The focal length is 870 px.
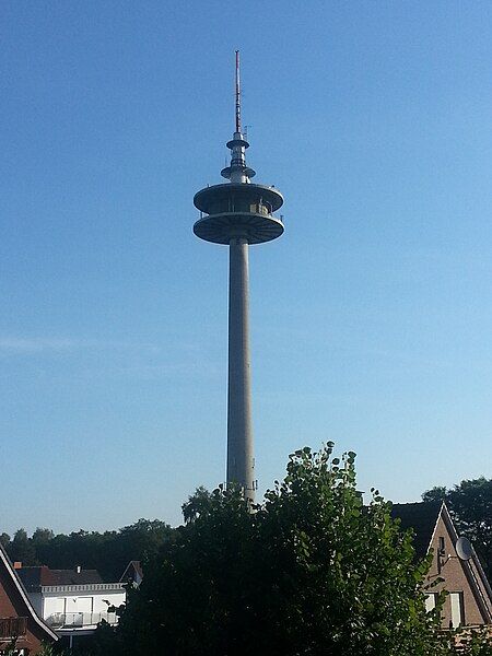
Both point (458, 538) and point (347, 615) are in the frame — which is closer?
point (347, 615)

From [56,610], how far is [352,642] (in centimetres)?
5936

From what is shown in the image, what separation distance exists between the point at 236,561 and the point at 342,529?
6.98 feet

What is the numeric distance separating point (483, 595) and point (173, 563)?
94.4 feet

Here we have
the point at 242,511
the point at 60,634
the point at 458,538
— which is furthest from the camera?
the point at 60,634

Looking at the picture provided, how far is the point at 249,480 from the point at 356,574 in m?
60.5

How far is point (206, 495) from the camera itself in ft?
59.6

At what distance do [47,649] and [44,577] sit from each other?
56387mm

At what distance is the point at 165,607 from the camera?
14.7m

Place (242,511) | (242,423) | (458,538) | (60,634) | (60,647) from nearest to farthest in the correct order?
(242,511) < (458,538) < (60,647) < (60,634) < (242,423)

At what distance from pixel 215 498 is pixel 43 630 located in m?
24.9

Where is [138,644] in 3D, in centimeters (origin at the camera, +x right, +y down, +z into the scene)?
(-177, 521, 1427)

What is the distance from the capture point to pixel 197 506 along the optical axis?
54.9ft

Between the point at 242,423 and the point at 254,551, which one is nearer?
the point at 254,551

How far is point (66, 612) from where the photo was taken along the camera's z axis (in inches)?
2675

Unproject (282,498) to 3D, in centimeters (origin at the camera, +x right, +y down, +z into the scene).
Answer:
(61, 285, 1455)

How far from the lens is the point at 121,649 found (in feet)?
48.9

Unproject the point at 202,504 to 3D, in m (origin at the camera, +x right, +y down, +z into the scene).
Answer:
(-0.80, 3.27, 16.03)

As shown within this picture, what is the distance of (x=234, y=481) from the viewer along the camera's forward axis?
662 inches

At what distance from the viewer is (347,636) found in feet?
42.9

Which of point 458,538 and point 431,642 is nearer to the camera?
point 431,642

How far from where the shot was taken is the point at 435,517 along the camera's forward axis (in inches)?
1459

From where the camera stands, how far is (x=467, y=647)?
14.6 metres
